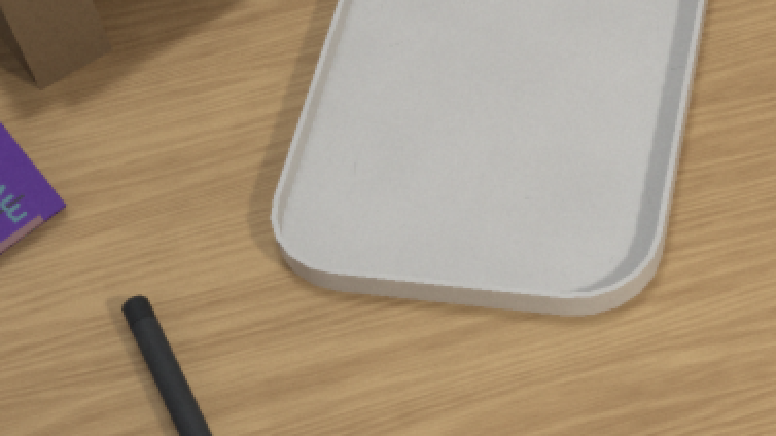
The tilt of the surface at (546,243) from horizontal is 0°.
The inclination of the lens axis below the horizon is 52°.
